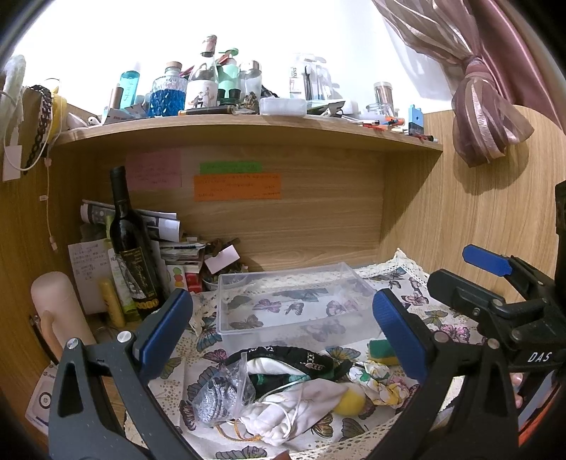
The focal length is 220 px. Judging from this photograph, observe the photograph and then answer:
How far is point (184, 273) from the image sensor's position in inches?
15.33

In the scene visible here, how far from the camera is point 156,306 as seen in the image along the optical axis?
12.78 inches

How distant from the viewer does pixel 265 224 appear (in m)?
0.54

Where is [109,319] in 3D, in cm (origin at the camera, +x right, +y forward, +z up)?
(-35.7, 31.2, -18.7)

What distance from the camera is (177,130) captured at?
27.1cm

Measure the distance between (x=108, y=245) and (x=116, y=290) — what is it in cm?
8.9

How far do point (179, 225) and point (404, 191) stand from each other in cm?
55.0

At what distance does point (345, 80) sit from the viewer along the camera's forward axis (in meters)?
0.51

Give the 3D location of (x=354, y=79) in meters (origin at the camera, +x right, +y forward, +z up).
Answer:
(0.219, 0.517, 0.449)

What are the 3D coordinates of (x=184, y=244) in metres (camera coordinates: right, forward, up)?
(-0.193, 0.396, -0.031)

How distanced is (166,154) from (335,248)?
0.51m

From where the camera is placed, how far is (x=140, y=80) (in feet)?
1.19

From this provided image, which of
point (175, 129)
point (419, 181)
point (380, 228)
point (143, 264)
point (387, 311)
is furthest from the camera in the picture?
point (380, 228)

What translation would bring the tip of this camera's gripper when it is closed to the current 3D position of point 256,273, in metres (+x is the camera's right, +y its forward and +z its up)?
(-0.049, 0.275, -0.050)

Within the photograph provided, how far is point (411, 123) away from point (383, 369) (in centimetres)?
49.9

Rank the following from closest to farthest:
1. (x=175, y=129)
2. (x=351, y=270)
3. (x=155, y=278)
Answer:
(x=175, y=129) → (x=155, y=278) → (x=351, y=270)

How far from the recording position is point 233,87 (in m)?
0.36

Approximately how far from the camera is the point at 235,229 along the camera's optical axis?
0.52 metres

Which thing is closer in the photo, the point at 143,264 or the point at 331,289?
the point at 143,264

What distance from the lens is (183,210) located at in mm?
475

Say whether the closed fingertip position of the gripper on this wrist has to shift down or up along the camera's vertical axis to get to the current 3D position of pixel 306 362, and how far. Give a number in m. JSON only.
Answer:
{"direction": "down", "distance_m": 0.119}

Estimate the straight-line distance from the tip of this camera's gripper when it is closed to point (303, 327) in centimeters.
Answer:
17.5

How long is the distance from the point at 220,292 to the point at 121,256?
0.579 feet

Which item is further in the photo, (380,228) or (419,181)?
(380,228)

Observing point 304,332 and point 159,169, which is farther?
point 159,169

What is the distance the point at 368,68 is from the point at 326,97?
256 mm

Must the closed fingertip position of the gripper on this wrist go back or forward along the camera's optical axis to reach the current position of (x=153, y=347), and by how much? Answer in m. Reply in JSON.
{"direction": "back", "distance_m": 0.066}
